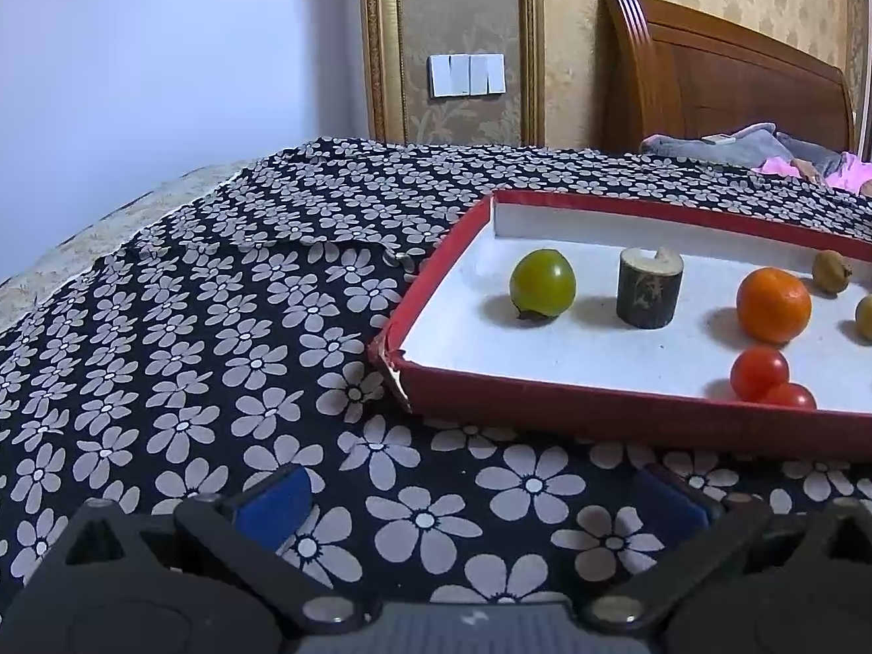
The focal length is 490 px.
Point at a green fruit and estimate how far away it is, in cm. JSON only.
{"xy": [542, 280], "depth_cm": 24.3}
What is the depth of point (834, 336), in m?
0.236
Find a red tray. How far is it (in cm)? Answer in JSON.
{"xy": [454, 352], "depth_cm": 23.6}
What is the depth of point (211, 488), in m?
0.158
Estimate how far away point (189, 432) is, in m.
0.183
